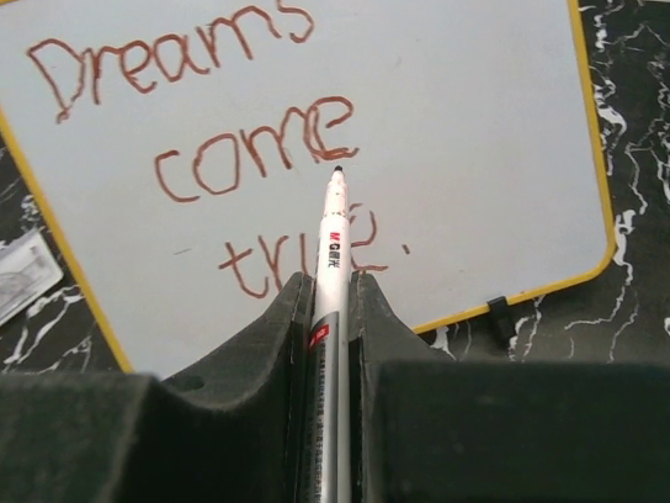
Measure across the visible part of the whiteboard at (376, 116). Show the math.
Actual size ≈ 34.6 cm
Edges: (27, 179), (588, 78)
Apparent size = sqrt((588 - 27)^2 + (179 - 78)^2) = 570 px
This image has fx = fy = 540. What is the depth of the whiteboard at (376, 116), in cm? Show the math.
Distance from the camera = focal length * actual size / apparent size = 540 * 34.6 / 570 = 32.8 cm
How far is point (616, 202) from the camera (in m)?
0.429
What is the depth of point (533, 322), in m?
0.388
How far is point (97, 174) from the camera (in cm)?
32.2
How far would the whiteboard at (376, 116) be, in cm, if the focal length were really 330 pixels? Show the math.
Distance from the camera = focal length * actual size / apparent size = 330 * 34.6 / 570 = 20.0 cm
